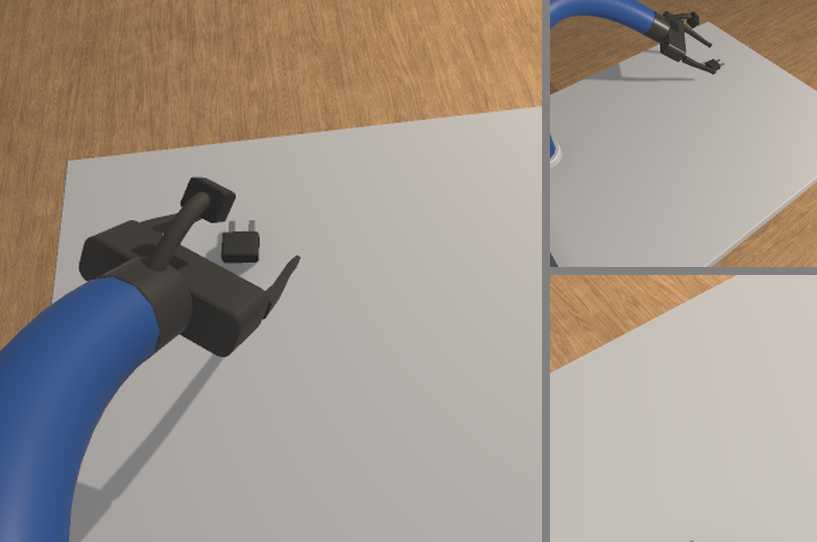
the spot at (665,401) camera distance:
249 mm
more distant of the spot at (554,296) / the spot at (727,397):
the spot at (554,296)
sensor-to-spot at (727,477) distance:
215 mm
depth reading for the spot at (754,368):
252 mm
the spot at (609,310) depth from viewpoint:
1341 mm
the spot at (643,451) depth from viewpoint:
233 mm
